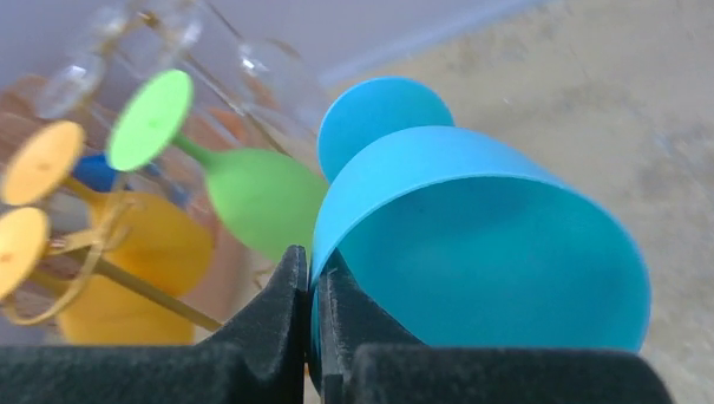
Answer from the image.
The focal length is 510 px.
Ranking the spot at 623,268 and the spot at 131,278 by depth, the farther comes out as the spot at 131,278.
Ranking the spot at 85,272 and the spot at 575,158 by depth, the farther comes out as the spot at 575,158.
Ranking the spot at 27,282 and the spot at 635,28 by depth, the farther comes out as the spot at 635,28.
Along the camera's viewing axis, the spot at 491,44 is 26.9 inches out.
